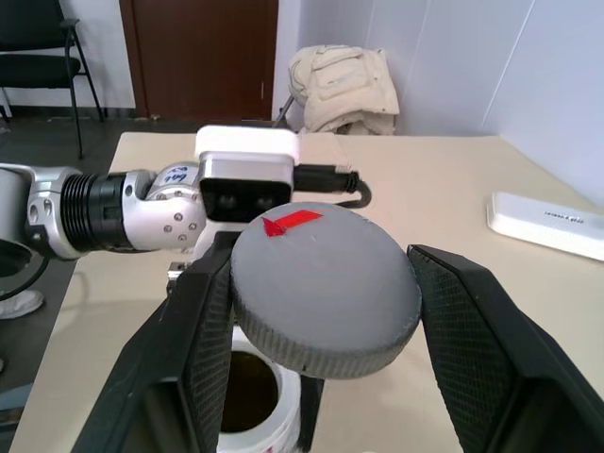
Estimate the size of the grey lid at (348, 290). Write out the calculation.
Actual span ≈ 4.6 cm
Endpoints: (234, 290), (419, 290)
Span in the image = 419 - 234 = 185 px
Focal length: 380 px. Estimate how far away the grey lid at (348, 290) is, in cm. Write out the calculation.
Distance from the camera = focal length × actual span / span in the image = 380 × 4.6 / 185 = 9.4 cm
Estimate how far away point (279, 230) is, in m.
0.105
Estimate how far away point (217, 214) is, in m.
0.187
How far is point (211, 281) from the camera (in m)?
0.077
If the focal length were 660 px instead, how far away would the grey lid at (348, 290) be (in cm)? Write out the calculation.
Distance from the camera = focal length × actual span / span in the image = 660 × 4.6 / 185 = 16.4 cm
